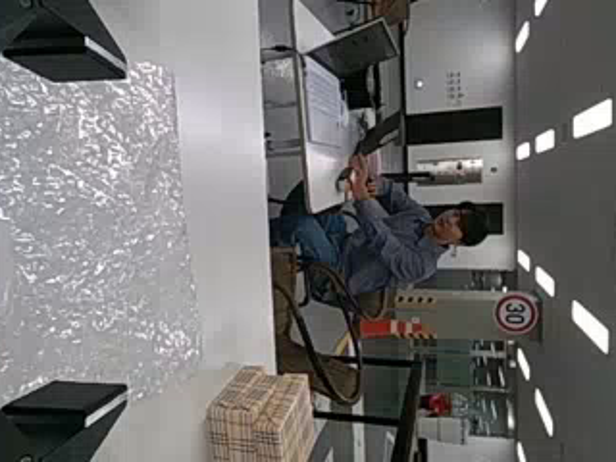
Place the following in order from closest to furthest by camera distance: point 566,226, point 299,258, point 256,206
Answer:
point 256,206 → point 299,258 → point 566,226

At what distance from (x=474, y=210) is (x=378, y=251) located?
0.49 meters

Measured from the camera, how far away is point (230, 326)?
54.2 centimetres

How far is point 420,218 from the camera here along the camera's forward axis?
2028 millimetres

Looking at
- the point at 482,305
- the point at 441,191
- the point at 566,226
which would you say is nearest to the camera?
the point at 566,226

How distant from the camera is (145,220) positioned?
33.0 cm

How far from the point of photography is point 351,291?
2.02 metres

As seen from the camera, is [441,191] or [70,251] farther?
[441,191]

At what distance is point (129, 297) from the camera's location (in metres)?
0.31

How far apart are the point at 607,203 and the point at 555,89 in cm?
273.4

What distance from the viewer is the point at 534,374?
7.98 meters

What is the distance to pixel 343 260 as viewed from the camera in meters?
2.03

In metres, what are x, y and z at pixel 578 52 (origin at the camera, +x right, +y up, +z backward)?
(3.416, 2.255, -5.069)

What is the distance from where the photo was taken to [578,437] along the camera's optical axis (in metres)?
5.31

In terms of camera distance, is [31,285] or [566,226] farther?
[566,226]

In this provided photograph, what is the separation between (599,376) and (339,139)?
189.25 inches

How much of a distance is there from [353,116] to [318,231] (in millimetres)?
519

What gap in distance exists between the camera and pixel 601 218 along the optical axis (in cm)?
439.1

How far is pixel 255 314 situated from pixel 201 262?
6.17 inches

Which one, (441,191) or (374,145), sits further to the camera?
(441,191)

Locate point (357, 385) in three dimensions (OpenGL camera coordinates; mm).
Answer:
(185, -581, -1559)

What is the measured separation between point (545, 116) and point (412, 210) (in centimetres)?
609.9

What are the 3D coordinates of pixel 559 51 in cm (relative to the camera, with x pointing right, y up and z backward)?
(371.6, 266.9, -595.4)
